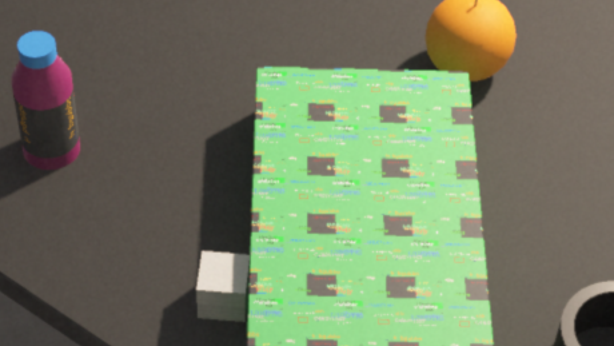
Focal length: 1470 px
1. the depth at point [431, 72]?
Approx. 49.8 inches
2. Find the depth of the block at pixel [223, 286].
Approx. 44.5 inches
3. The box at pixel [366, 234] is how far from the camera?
Approx. 45.1 inches
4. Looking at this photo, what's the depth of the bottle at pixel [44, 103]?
Approx. 46.9 inches
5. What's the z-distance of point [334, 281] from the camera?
Approx. 43.9 inches
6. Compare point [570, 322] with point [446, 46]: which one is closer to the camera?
Point [570, 322]
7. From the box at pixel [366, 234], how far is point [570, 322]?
Approx. 6.7 inches
